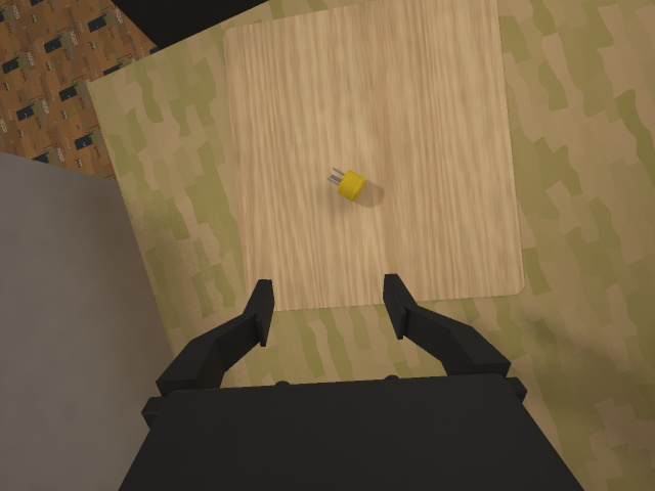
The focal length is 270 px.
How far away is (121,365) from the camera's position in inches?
20.28

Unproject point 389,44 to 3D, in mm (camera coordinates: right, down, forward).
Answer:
(73, -237, 317)

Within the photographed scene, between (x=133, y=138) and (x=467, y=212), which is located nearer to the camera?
(x=467, y=212)

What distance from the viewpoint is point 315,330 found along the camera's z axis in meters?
0.330

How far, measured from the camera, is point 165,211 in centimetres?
35.1

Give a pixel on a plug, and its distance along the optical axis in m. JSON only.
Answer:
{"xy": [348, 184], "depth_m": 0.291}

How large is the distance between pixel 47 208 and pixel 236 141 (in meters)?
0.419

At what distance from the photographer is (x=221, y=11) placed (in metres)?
0.592

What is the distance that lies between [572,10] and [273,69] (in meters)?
0.341

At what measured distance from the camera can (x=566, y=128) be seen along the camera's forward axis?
298 mm

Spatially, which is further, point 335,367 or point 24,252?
point 24,252

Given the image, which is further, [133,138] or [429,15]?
[133,138]

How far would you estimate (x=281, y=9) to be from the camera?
0.333 meters

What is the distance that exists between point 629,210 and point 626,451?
10.33 inches

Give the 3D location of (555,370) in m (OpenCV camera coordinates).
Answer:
(0.254, 0.140, 0.300)

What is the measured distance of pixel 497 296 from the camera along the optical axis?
0.306 m

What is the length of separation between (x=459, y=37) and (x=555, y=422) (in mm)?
449

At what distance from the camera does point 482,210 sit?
30.6 centimetres
